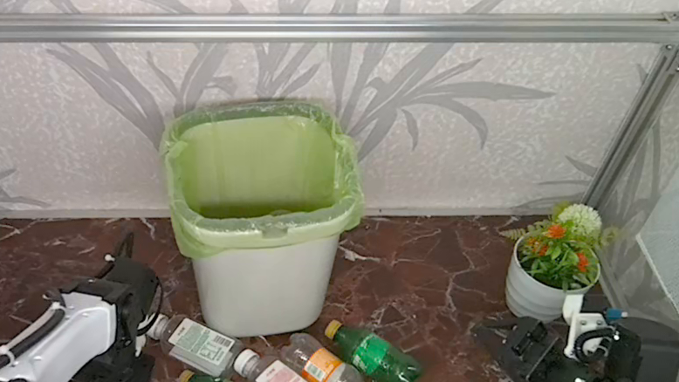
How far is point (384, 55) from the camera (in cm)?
103.6
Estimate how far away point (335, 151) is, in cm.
90.1
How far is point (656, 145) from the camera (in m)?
1.08
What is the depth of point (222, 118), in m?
0.97
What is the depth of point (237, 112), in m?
0.97
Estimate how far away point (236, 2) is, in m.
0.96
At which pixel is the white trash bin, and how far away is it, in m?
(262, 290), 1.011 m
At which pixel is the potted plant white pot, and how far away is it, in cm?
(558, 255), 95.2 cm
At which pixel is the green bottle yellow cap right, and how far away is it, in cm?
(390, 371), 96.5 cm
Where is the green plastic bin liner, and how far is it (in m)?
(237, 174), 1.044 m
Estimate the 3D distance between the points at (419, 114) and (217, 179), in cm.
37.9
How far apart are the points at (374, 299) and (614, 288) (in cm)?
46.0
